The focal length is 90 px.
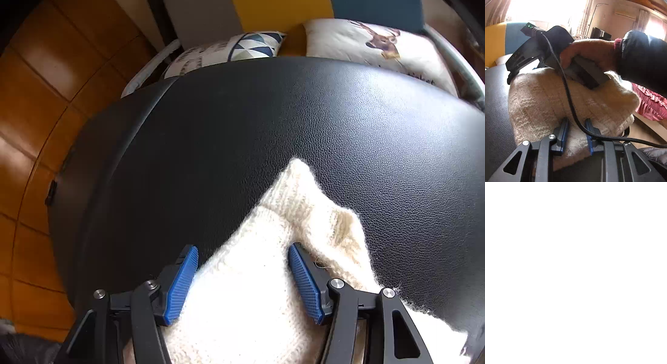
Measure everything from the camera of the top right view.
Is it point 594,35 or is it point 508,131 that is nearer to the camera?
point 508,131

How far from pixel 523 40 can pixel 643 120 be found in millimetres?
1712

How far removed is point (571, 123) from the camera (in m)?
0.106

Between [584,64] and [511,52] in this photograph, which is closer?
[584,64]

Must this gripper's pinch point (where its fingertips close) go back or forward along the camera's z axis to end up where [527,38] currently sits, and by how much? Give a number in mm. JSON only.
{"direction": "forward", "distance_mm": 625}

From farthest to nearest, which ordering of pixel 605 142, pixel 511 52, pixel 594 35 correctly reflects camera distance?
pixel 594 35 > pixel 511 52 > pixel 605 142

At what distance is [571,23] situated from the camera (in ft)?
4.427

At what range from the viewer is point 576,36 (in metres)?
1.342

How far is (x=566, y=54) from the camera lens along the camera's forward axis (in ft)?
0.428

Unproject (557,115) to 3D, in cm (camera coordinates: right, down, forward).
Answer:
(-2.4, 3.2, 11.0)

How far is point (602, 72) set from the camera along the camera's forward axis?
14.0 cm

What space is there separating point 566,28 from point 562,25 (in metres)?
0.125

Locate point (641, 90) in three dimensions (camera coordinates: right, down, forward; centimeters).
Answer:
(69.0, -1.7, 73.0)

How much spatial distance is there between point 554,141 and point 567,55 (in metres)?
0.122

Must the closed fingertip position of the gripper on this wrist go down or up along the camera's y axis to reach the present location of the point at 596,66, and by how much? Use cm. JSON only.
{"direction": "up", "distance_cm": 8.6}

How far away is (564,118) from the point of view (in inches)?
4.28

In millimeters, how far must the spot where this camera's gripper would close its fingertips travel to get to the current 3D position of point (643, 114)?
1019

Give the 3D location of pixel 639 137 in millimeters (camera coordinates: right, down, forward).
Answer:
(796, 562, 743)

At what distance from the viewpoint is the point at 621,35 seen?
2.088 metres

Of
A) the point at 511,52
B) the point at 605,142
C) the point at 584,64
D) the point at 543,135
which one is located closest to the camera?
the point at 605,142

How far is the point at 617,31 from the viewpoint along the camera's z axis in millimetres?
2057

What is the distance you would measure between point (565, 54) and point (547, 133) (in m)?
0.118

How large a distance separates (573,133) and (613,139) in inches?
1.90

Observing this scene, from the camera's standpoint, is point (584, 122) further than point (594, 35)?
No

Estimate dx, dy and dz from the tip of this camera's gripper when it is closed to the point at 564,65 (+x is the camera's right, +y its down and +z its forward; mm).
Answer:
(-20, -88, 9)

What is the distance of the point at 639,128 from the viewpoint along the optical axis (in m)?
0.862

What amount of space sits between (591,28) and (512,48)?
186.8cm
